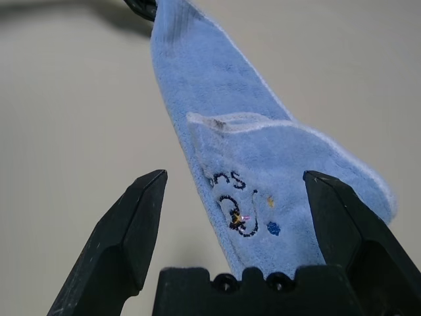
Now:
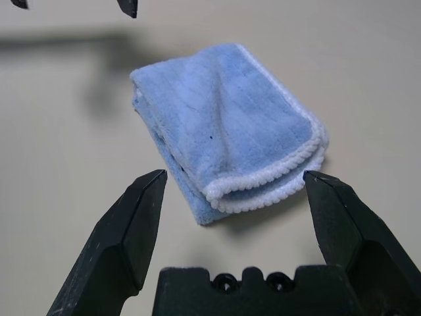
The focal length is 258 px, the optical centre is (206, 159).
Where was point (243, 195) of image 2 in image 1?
moved
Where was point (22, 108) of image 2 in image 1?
[26, 92]
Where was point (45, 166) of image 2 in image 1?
[46, 158]
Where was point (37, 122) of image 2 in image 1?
[42, 109]
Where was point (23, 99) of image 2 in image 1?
[28, 81]
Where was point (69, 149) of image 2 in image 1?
[73, 141]
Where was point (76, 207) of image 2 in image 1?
[76, 205]
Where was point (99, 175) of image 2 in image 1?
[103, 174]
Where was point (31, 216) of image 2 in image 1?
[28, 210]
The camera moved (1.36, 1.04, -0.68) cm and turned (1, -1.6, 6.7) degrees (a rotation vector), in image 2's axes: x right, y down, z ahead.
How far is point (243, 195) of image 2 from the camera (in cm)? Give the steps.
In image 1: it moved, so can't triangulate
Depth by eye: about 17.3 cm
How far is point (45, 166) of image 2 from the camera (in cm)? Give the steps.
In image 1: (46, 158)
Lens distortion: small
With the camera's turn undone = (46, 158) rotated by (-1, 1.6, -6.7) degrees = (57, 180)
Parallax in y = 180 - 166 = 14 px
Pixels from centre = 180 - 159 = 21 px
Depth = (focal length * move down - pixels from centre * move ahead) / parallax = (258 * 1.04 - 21 * (-0.68)) / 14 = (268.32 - (-14.28)) / 14 = 282.6 / 14 = 20.2 cm
